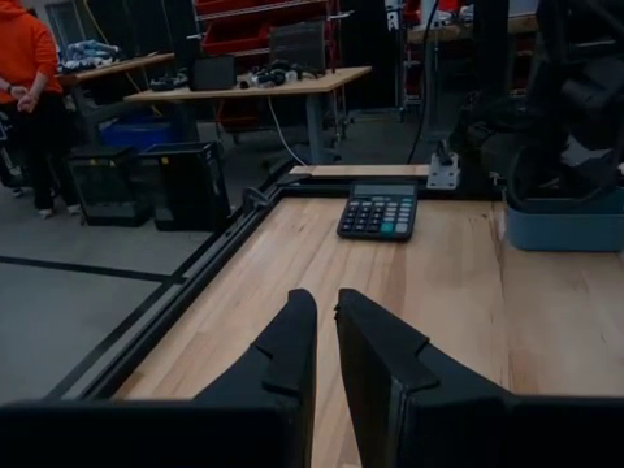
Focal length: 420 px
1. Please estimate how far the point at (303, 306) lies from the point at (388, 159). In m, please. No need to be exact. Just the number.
3.1
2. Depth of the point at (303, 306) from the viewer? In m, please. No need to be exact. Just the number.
0.1
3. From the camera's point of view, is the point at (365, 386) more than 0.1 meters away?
No
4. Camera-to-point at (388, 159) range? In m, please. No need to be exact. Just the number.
3.1
